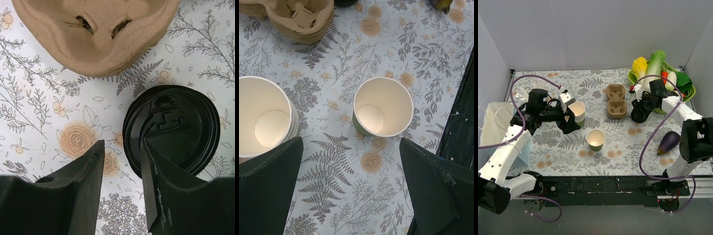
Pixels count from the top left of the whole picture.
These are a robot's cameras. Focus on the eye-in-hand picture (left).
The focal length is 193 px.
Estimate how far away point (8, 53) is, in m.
0.213
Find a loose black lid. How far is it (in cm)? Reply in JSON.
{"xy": [172, 130], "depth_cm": 18.6}
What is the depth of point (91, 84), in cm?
21.2
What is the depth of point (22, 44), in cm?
20.9
